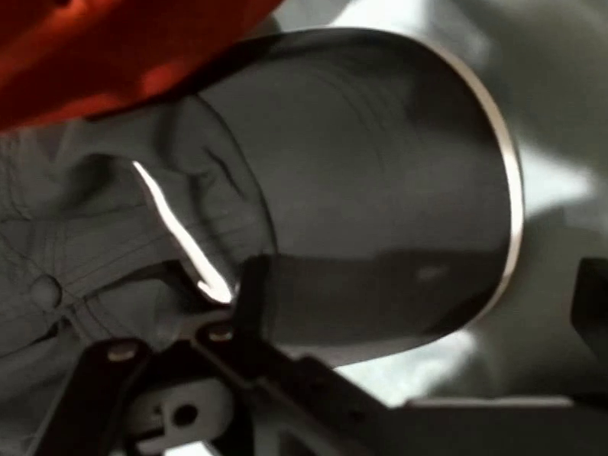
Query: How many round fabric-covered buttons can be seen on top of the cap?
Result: One
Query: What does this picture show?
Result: A dark grey cap with a light-edged brim lies on a pale surface, with a red-orange item at the upper left and dark gripper parts at the bottom.
Query: Which has more distance from the camera: the spot seen at (58, 33) or the point at (341, 44)? Reply in plain English.
Result: The point at (341, 44) is further away.
